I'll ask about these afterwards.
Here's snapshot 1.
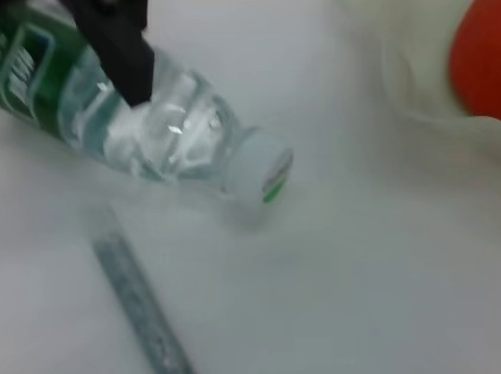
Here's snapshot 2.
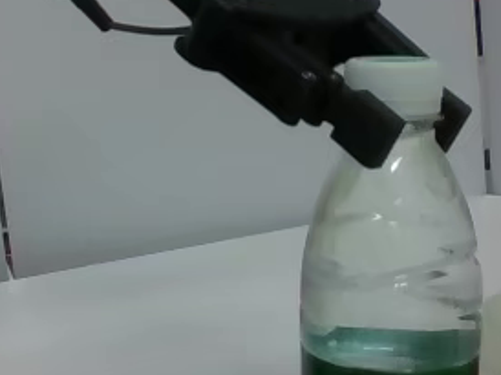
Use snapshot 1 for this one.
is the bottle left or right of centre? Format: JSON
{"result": "left"}

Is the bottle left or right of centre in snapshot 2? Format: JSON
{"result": "right"}

